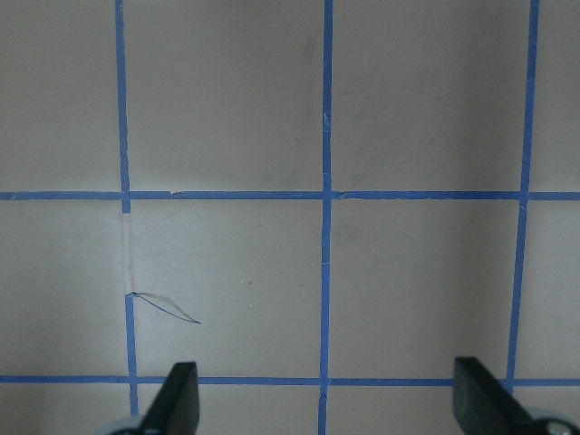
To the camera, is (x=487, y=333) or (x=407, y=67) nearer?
(x=407, y=67)

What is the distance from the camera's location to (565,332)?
53.1cm

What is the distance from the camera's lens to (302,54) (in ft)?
1.615

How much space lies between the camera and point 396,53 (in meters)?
0.491

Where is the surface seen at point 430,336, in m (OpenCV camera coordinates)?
(0.176, 0.151, 0.534)

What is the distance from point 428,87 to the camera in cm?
49.6

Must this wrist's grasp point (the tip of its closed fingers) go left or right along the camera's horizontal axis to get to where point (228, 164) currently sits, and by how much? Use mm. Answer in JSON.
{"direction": "left", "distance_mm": 88}

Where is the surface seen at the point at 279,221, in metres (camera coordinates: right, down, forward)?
(-0.015, 0.005, 0.517)

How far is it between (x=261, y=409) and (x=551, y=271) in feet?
1.332

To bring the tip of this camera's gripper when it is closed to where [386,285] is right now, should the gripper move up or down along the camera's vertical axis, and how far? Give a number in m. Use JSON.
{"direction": "down", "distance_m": 0.028}

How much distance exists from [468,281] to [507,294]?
0.169ft

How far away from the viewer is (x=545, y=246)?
1.699 feet

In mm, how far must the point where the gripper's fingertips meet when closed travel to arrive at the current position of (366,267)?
372

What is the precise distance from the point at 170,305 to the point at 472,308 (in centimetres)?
37.9

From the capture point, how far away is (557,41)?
487 millimetres

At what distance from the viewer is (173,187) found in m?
0.513

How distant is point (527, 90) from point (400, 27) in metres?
0.168

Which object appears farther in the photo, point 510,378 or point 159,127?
point 510,378

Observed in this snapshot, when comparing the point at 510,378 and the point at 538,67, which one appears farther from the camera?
the point at 510,378

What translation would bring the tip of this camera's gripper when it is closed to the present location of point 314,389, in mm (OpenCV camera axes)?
(18, 164, 384)

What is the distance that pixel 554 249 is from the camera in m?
0.518

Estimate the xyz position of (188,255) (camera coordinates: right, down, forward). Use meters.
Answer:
(-0.128, 0.047, 0.523)

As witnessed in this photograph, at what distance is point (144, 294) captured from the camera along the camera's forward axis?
53.0 cm

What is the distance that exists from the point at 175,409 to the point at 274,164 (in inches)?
16.06

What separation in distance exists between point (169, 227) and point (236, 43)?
0.771 feet
